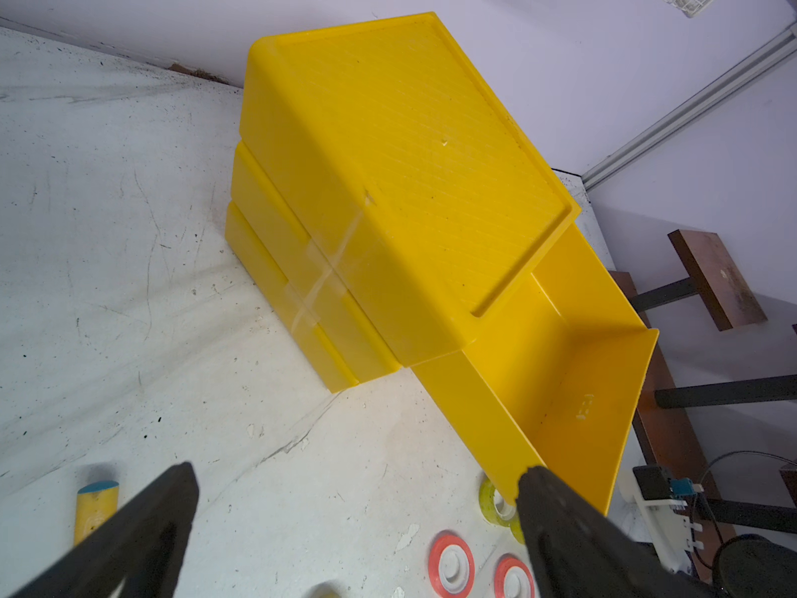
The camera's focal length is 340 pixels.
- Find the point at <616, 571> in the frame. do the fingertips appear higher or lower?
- In the frame, the fingertips appear higher than the point at <616, 571>.
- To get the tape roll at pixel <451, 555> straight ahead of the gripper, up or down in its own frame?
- It's down in the gripper's frame.
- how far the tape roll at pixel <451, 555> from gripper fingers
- Distance is 35.7 centimeters.
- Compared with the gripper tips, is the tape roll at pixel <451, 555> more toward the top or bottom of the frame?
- The tape roll at pixel <451, 555> is nearer the bottom of the frame than the gripper tips.
